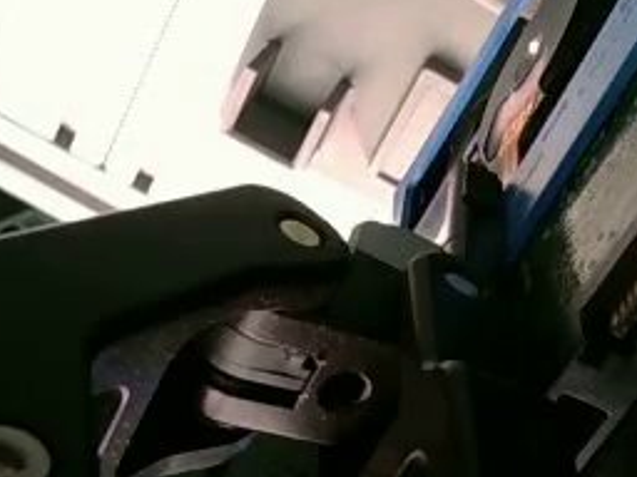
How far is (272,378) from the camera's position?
11.7 centimetres

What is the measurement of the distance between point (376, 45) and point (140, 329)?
346mm

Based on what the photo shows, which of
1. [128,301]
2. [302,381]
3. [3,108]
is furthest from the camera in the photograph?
[3,108]

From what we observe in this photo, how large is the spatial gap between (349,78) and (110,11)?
0.11 meters

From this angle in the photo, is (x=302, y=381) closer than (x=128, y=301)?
No

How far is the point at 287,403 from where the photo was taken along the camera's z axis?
0.12m

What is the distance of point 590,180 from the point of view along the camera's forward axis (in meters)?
0.13

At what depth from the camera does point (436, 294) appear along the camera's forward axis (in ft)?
0.39

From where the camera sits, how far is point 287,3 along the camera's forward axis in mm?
426

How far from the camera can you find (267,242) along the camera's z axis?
11.0 cm

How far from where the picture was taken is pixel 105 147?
482 mm

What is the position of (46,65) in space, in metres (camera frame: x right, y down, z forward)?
(-0.119, -0.075, 0.470)

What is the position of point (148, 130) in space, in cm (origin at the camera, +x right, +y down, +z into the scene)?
(-7.6, -4.8, 47.4)

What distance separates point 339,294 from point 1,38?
1.276 ft

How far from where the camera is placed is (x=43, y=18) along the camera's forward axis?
46.1cm

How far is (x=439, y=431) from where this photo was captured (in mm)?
94

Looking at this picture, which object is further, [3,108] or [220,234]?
[3,108]

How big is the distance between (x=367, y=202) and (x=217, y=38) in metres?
0.10

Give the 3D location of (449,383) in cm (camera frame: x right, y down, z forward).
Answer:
(1.3, 1.5, 9.8)

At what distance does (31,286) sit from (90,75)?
39.2cm

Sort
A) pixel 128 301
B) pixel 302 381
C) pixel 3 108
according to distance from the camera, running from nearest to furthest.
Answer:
pixel 128 301
pixel 302 381
pixel 3 108

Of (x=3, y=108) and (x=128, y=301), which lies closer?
(x=128, y=301)

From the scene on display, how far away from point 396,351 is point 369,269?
0.042ft
